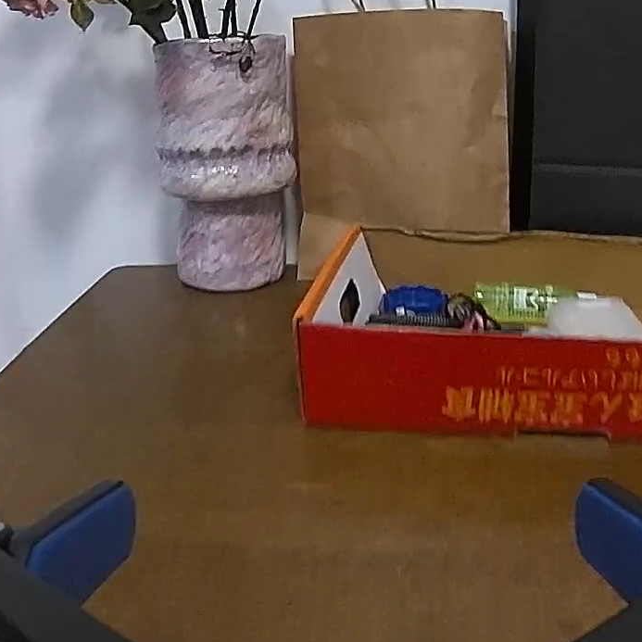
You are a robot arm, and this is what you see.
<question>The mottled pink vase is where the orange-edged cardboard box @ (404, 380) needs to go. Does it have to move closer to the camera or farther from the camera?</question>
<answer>Farther</answer>
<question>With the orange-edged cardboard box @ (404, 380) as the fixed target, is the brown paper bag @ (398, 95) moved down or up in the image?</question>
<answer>Down</answer>
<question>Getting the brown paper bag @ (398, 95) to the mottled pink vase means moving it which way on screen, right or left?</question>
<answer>Left</answer>
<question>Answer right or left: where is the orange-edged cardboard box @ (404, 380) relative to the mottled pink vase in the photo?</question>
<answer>Right</answer>
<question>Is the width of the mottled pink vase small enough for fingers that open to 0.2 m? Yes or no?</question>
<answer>Yes</answer>
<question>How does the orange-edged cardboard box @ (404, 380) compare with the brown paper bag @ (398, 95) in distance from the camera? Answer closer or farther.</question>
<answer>Closer</answer>
